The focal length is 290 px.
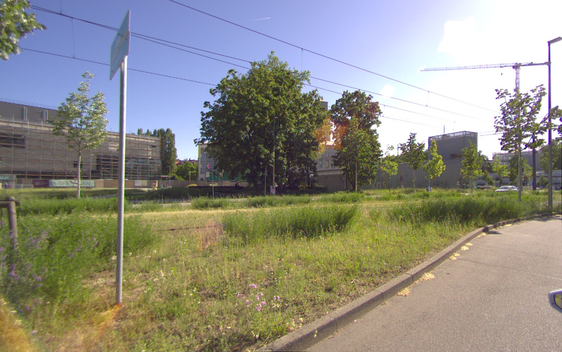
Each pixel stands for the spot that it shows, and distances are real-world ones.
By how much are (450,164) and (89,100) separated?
68.7 m

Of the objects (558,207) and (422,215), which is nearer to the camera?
(422,215)

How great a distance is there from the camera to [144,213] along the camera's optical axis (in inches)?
425

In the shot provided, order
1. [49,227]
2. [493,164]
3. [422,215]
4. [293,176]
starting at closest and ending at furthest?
1. [49,227]
2. [422,215]
3. [293,176]
4. [493,164]

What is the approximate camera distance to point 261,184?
33080 mm

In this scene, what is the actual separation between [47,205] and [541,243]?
1566 centimetres

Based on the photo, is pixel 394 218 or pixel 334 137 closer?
pixel 394 218

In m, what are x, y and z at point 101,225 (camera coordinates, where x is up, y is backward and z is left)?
(-0.77, -4.92, 3.10)

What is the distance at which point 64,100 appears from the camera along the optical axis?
1319 centimetres

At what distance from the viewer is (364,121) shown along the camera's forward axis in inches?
1771

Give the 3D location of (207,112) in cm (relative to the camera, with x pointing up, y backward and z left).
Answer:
(682, -3110, 816)

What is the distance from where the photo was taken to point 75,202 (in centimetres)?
1145

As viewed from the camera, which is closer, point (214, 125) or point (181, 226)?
point (181, 226)

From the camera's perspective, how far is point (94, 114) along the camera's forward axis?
13.6 metres

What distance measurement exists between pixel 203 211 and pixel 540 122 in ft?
51.5

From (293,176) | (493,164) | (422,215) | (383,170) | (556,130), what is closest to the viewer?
(422,215)

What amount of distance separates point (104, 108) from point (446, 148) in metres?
73.5

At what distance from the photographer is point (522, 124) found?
12919 mm

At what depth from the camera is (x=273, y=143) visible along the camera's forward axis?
3252cm

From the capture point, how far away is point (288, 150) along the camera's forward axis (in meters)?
39.9

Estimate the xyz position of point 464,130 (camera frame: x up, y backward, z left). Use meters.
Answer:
(10.49, -66.25, -41.61)

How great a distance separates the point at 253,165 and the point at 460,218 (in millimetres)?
25779

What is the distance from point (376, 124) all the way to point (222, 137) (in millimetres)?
27993
